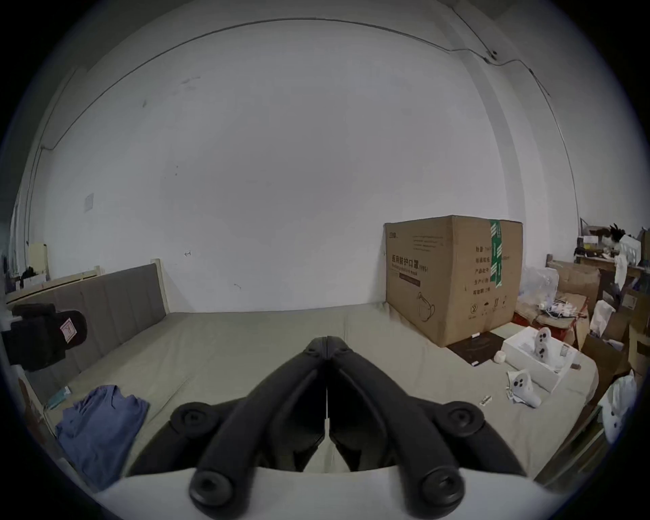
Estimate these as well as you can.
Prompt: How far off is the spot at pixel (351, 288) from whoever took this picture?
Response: 117.1 cm

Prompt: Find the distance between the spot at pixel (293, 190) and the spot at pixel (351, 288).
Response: 68.2 cm

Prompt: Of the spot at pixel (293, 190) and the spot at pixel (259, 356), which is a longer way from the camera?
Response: The spot at pixel (293, 190)

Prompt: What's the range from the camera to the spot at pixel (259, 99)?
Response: 93.9 cm

